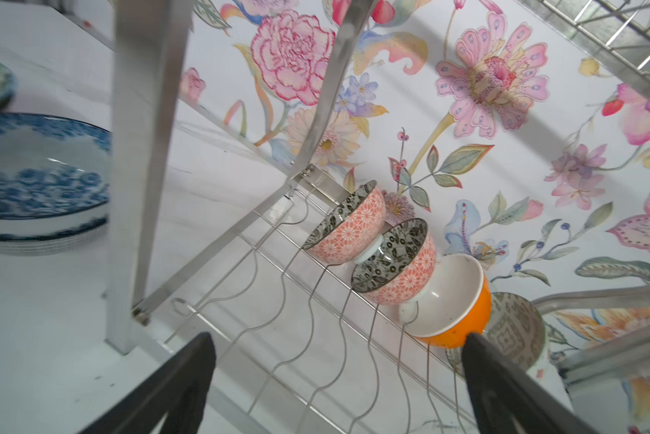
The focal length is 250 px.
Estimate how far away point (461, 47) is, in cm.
36.1
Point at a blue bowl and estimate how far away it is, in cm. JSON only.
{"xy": [47, 158], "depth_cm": 22.2}
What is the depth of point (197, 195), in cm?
33.0
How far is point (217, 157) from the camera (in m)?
0.397
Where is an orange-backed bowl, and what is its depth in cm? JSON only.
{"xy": [448, 311], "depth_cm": 27.8}
